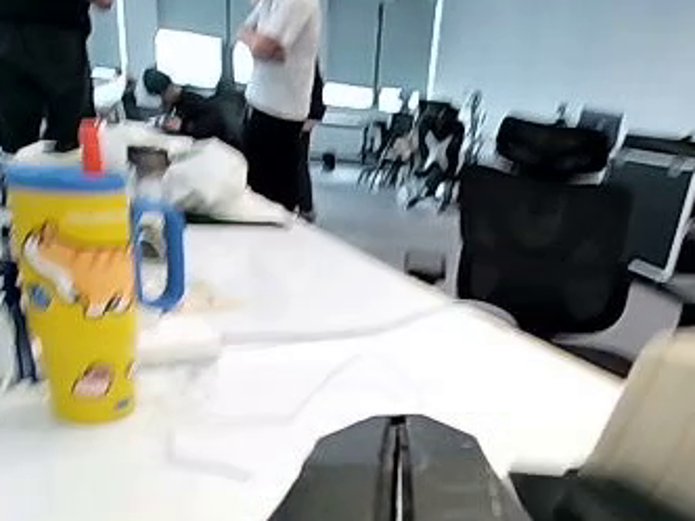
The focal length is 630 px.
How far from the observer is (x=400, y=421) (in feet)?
0.296

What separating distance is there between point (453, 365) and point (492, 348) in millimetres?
95

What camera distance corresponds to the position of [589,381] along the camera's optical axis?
71.6 centimetres

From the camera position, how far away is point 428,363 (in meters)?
0.738

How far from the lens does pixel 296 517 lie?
0.067 m

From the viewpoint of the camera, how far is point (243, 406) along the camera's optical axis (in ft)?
1.945

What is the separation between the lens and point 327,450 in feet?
0.261

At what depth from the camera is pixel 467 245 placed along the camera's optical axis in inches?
68.34

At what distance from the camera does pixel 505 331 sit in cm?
88.0

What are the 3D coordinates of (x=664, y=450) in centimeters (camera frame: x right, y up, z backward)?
(7.4, -4.3, -13.8)

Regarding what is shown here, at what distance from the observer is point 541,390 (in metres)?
0.680

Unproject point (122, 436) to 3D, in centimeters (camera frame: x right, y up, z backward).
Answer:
(-18.9, -14.7, -52.7)

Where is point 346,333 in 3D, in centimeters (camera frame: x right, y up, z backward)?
(-0.1, -9.5, -81.9)

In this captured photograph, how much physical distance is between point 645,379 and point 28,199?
47.5 cm
